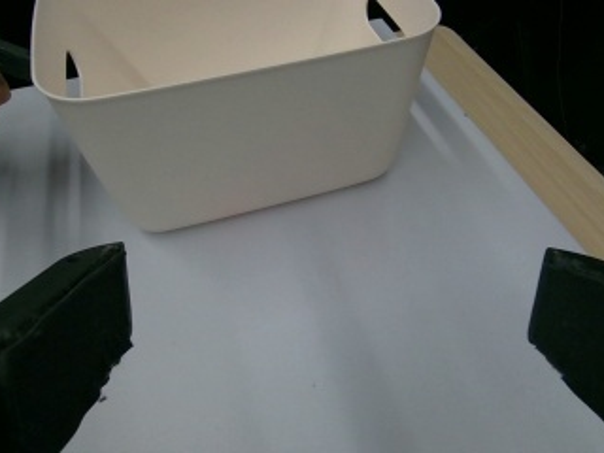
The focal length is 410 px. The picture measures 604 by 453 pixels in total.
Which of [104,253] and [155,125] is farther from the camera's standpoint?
[155,125]

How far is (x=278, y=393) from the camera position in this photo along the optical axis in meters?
0.274

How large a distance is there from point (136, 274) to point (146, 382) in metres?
0.087

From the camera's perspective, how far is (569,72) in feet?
3.965

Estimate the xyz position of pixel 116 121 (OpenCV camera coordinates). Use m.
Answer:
(-0.109, -0.061, 0.235)

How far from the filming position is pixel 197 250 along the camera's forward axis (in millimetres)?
337

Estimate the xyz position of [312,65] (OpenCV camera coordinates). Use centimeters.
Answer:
(0.6, -9.6, 24.5)

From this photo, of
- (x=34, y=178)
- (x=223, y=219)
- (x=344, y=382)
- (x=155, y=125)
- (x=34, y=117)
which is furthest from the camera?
(x=34, y=117)

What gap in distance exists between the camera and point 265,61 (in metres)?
0.433

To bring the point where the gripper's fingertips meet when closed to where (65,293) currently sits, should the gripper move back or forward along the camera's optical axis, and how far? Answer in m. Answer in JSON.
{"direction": "back", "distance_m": 0.047}

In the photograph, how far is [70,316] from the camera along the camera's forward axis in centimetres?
6.6

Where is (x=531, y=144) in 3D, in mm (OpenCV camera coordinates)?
(245, -88, 445)

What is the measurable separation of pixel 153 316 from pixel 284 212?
13.6cm

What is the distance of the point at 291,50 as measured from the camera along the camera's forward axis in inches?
17.01

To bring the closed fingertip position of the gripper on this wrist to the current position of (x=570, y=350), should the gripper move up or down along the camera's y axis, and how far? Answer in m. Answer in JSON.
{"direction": "down", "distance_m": 0.017}

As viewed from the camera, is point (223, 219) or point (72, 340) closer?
point (72, 340)

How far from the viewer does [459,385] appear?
0.278 m

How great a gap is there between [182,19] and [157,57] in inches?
1.71

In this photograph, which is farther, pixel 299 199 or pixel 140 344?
pixel 299 199

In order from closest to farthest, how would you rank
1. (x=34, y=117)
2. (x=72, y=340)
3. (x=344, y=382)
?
(x=72, y=340), (x=344, y=382), (x=34, y=117)

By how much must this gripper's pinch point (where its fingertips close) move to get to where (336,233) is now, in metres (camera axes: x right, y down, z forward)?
(0.024, -0.001, 0.236)

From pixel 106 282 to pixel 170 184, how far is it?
8.90 inches

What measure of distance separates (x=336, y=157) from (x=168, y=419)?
0.222m

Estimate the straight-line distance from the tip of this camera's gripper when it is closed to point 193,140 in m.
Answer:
0.180

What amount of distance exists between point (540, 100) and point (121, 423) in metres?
1.464

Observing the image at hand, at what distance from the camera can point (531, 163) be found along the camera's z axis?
42.8 cm

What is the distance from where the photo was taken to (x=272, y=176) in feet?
1.045
